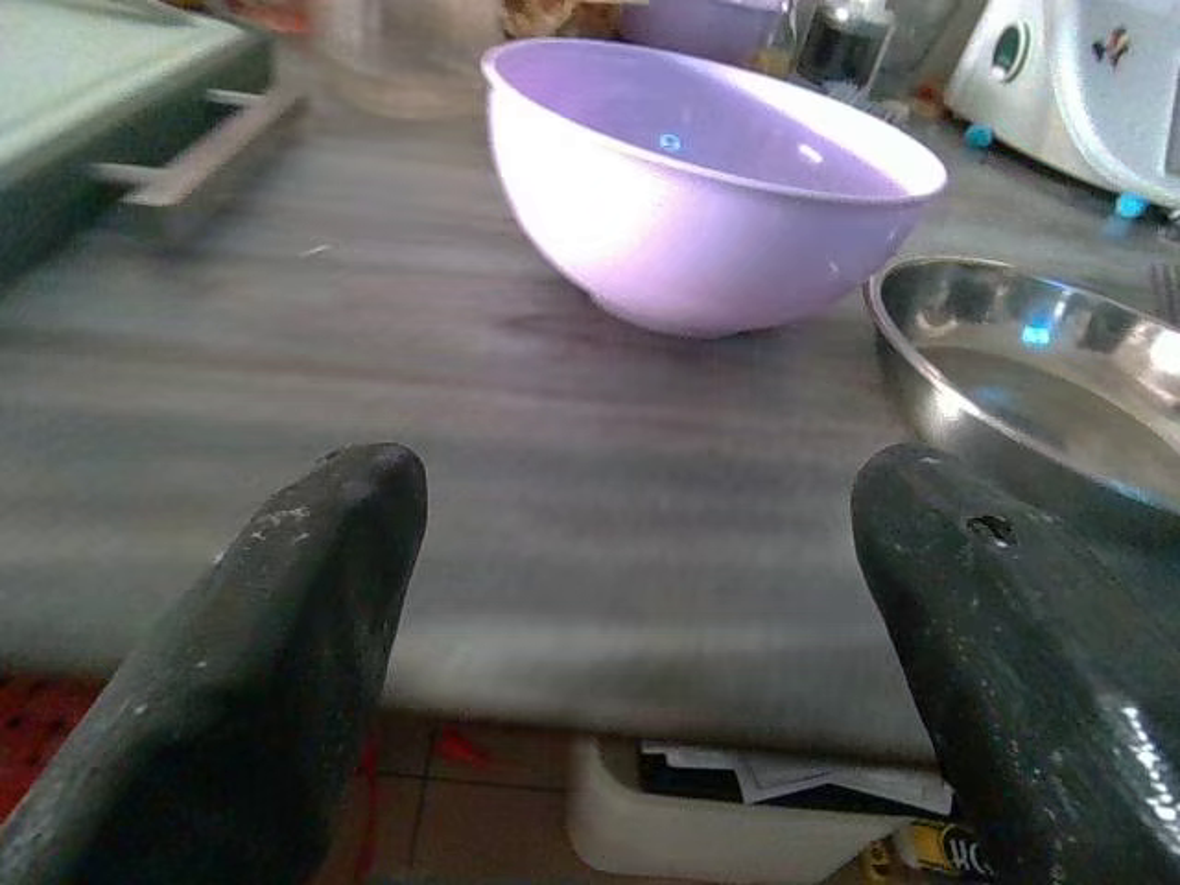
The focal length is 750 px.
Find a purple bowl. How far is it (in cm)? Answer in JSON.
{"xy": [701, 205], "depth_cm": 18.3}
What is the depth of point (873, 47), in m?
0.594
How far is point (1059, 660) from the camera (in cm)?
6.0
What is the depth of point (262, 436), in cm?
16.7
